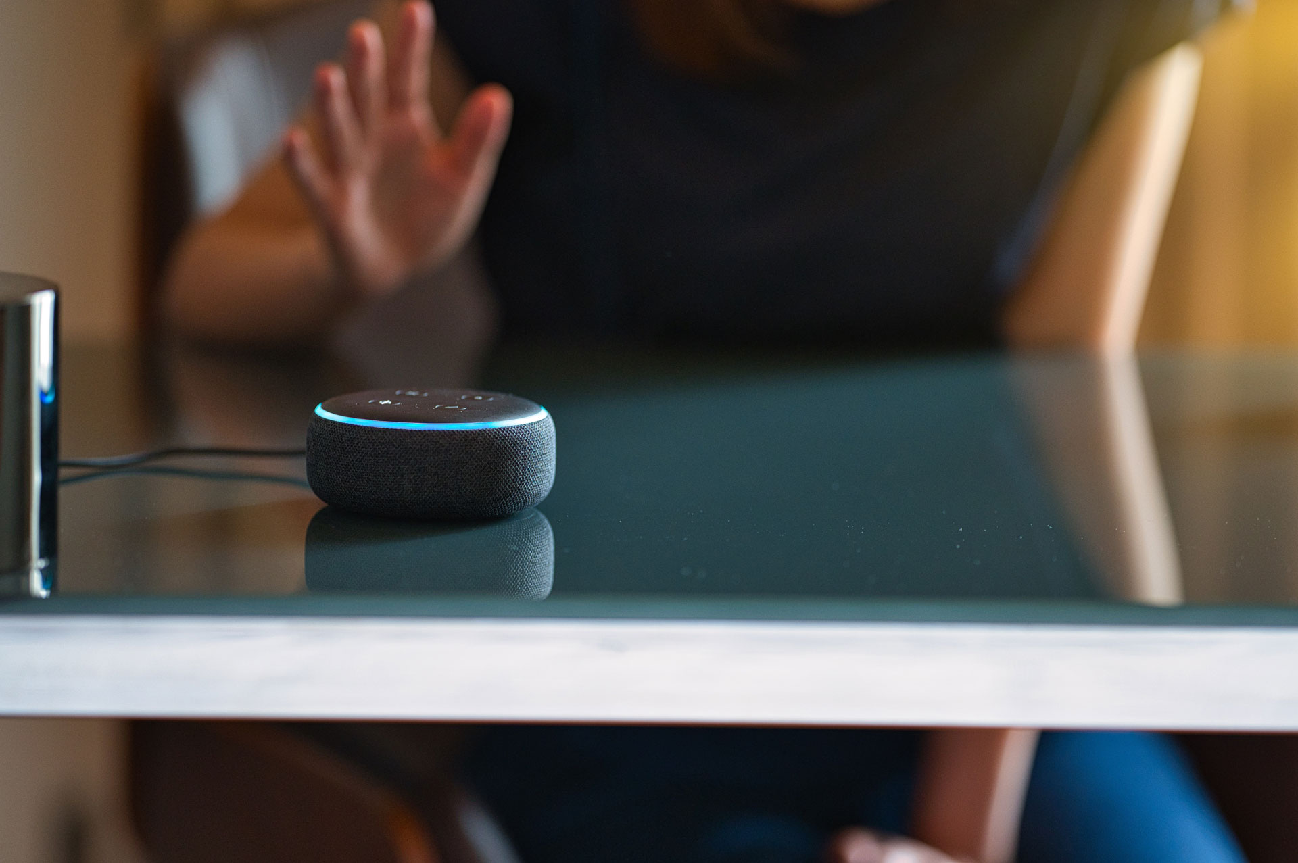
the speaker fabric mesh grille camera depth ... 70.1 centimetres
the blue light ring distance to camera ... 70.2 centimetres
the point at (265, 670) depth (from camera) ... 59.6 centimetres
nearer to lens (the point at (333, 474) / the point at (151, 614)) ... The point at (151, 614)
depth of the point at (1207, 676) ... 60.3 centimetres
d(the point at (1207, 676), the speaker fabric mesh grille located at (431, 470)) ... 30.3 centimetres
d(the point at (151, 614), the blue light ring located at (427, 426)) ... 14.8 centimetres
